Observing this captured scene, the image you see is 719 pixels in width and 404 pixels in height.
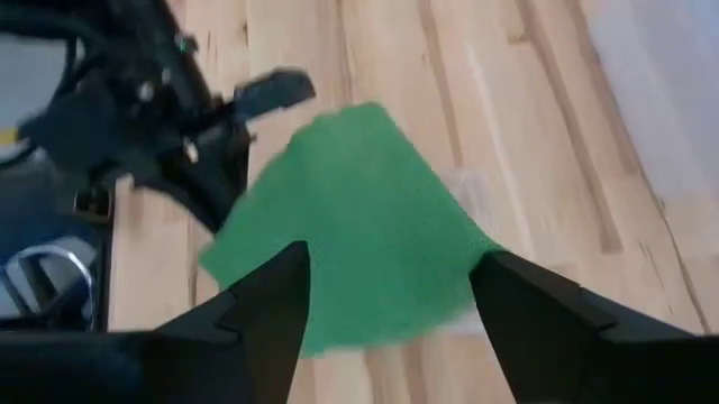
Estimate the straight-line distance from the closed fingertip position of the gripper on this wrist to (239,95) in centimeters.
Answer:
16.4

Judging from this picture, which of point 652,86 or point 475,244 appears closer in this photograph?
point 475,244

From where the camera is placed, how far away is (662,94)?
36.7cm

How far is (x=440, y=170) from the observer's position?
15.19 inches

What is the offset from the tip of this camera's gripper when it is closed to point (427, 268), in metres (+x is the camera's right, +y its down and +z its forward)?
(0.012, 0.004, 0.011)

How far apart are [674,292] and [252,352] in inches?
15.74

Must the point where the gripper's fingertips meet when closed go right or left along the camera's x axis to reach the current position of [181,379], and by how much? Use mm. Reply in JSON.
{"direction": "left", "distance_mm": 31}

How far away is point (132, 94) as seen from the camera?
0.196 m

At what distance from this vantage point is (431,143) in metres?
0.395

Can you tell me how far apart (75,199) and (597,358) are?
0.479 meters

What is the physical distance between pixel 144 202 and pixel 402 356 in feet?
1.128

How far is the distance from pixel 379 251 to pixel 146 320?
0.371 meters

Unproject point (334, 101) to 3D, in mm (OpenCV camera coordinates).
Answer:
(-28, -116, 428)

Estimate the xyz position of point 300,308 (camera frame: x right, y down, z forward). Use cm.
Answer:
(-1.4, 2.7, 9.0)

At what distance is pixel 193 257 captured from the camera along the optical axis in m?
0.404

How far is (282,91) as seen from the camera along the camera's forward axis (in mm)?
221

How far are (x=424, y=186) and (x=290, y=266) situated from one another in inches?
2.10

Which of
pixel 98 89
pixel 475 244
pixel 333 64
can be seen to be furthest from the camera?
pixel 333 64

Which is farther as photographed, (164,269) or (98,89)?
(164,269)

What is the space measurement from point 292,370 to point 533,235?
12.80 inches

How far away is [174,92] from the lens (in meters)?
0.213

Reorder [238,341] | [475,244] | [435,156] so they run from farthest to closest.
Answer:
[435,156] > [475,244] > [238,341]

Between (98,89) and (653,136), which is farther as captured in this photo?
(653,136)

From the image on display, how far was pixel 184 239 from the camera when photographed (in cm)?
41.2

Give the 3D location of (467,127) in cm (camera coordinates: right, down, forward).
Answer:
(11.9, -7.9, 39.3)

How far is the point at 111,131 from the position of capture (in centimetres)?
20.5

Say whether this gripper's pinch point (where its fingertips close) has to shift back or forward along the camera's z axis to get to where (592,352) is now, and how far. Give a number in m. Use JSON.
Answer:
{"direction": "back", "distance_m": 0.050}
